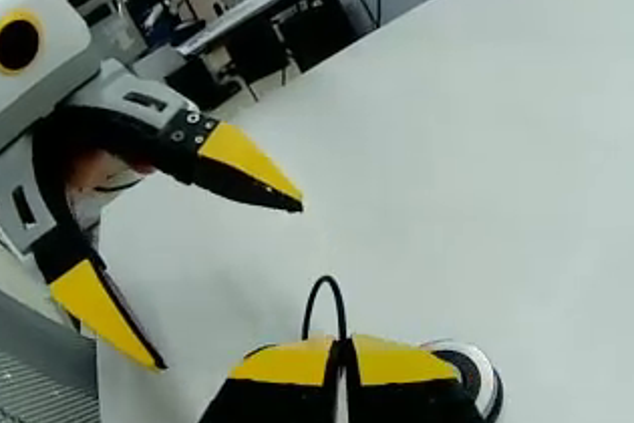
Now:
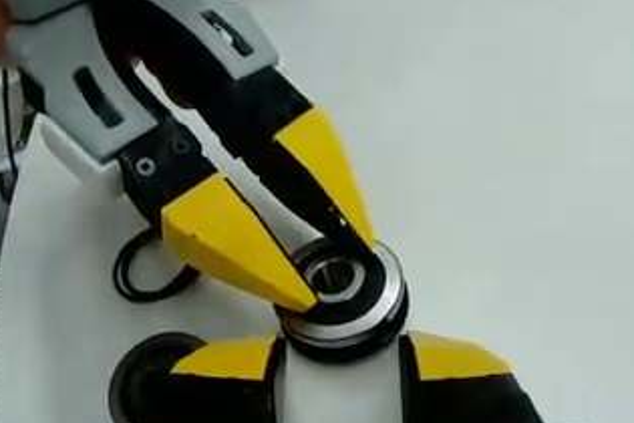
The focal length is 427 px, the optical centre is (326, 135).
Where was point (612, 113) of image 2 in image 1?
out of view
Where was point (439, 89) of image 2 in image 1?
[477, 168]
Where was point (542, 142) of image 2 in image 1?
[580, 203]
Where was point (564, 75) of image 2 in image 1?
[590, 125]
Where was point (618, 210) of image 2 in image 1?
out of view
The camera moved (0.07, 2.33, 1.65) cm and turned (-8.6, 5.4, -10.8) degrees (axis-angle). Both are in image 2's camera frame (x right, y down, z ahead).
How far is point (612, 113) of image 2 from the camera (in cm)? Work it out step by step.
Same point in image 1: out of view, so can't triangulate
Depth by eye ≈ 18.4 cm
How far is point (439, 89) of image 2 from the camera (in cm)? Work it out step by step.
Same point in image 1: (477, 168)
Lens distortion: too large to triangulate
Depth by eye ≈ 23.8 cm
